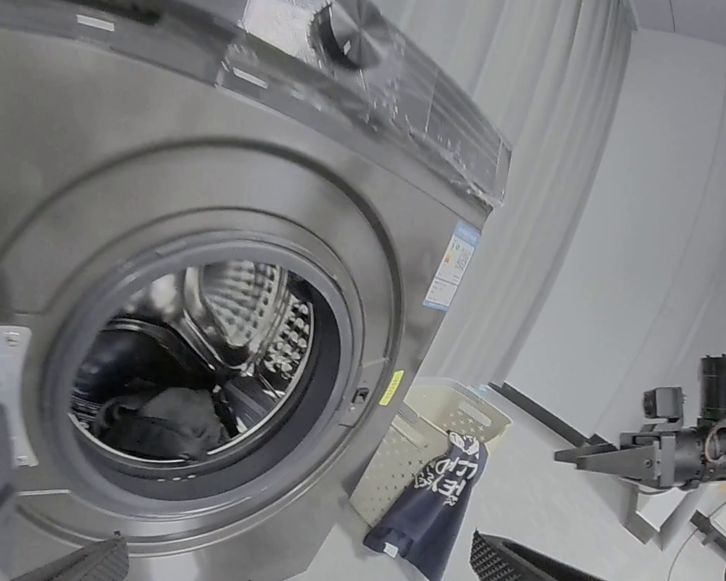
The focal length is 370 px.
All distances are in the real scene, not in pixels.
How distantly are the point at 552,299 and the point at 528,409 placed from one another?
763mm

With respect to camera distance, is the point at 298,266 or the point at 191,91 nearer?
the point at 191,91

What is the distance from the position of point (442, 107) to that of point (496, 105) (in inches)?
46.57

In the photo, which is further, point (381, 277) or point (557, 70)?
point (557, 70)

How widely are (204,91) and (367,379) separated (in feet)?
1.195

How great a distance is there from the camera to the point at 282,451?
42.0 cm

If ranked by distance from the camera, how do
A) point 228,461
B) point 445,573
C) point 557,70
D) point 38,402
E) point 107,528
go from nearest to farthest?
point 38,402
point 107,528
point 228,461
point 445,573
point 557,70

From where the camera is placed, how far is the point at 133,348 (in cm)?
50.8

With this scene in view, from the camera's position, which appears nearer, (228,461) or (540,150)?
(228,461)

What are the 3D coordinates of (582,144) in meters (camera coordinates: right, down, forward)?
(1.289, -0.875, 1.991)

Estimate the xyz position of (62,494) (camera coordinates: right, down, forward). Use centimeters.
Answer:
(-27.3, 18.1, 22.7)

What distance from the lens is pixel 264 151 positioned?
0.851ft

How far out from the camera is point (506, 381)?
2.530 m

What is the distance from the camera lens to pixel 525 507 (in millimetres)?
1212

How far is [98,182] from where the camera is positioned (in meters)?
0.191

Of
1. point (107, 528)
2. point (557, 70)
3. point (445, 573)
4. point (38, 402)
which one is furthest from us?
point (557, 70)

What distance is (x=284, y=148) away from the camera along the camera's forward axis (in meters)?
0.266

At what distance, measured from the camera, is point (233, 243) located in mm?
267

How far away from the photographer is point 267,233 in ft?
0.951

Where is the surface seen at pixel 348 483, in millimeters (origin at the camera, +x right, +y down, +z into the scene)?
(-15, 307, 532)

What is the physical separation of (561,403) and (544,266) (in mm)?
901

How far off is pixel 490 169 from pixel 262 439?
1.471 feet

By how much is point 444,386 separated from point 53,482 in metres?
1.039
